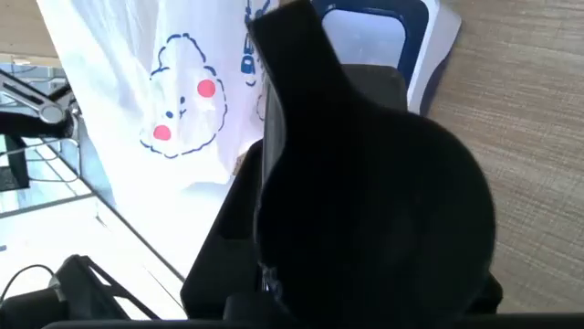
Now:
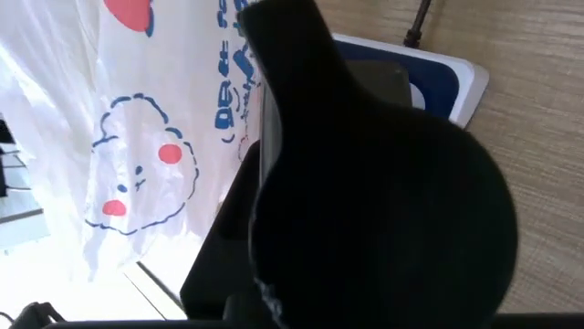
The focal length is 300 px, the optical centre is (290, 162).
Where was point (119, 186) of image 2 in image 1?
[167, 113]
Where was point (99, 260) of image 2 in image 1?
[148, 183]
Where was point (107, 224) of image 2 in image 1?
[155, 147]
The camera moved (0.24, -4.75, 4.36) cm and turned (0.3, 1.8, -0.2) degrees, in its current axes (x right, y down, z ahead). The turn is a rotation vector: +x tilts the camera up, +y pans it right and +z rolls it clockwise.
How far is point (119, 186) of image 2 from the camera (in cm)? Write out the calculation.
Same point in image 1: (167, 113)
Lens distortion: small
Corrected for the turn = (167, 113) rotated by (-0.3, -1.8, 0.2) degrees = (156, 114)
Disparity in y = 114 - 186 = -72 px
Pixels from centre = 114 - 162 = -48 px
Depth = (focal length × move down - pixels from centre × move ahead) / disparity = (300 × (-4.75) - (-48) × 4.36) / (-72) = (-1425 - (-209.28)) / (-72) = -1215.72 / (-72) = 16.9 cm
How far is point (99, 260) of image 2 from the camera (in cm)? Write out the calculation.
Same point in image 1: (148, 183)
Lens distortion: small
Corrected for the turn = (148, 183) rotated by (-0.3, -1.8, 0.2) degrees = (136, 184)
Disparity in y = 184 - 260 = -76 px
Pixels from centre = 184 - 162 = 22 px
Depth = (focal length × move down - pixels from centre × move ahead) / disparity = (300 × (-4.75) - 22 × 4.36) / (-76) = (-1425 - 95.92) / (-76) = -1520.92 / (-76) = 20.0 cm
